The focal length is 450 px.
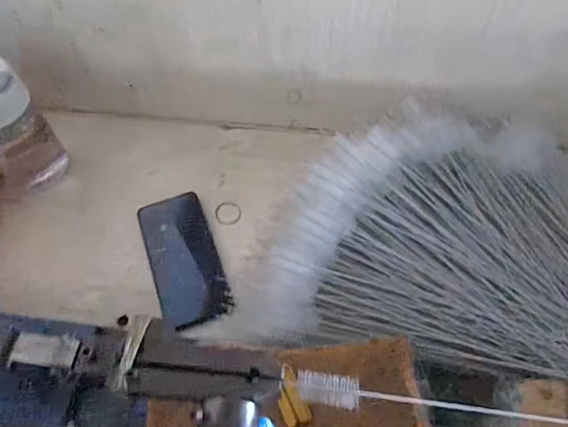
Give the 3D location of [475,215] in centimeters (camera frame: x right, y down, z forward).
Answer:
(20.5, 0.2, 48.3)

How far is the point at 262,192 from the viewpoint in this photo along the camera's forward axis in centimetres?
55.6

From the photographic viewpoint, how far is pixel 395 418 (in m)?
0.371

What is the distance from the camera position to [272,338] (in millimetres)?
417

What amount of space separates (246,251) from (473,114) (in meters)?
0.302

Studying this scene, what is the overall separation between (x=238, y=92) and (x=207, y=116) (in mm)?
62

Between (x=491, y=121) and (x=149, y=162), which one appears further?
(x=149, y=162)

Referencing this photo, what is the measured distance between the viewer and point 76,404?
395mm

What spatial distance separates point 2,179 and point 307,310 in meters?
0.428

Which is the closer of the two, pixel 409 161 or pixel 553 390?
pixel 553 390

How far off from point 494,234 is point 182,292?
339 mm

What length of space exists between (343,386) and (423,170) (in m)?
0.272

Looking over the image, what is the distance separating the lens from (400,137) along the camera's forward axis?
0.492 m

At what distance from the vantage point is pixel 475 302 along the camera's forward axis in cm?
43.3

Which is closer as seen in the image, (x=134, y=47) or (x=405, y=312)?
(x=405, y=312)

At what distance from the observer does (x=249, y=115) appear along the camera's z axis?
0.613m

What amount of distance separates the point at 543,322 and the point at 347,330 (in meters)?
0.187

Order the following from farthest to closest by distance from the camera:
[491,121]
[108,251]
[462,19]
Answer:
[108,251]
[491,121]
[462,19]

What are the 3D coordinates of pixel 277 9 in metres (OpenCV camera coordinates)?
(-0.007, -0.220, 0.486)

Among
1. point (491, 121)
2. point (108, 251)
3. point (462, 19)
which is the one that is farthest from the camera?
point (108, 251)

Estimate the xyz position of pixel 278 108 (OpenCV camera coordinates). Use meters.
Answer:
(-0.008, -0.139, 0.595)

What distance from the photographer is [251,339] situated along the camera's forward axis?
416mm

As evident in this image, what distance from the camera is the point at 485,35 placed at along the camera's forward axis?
1.541 feet
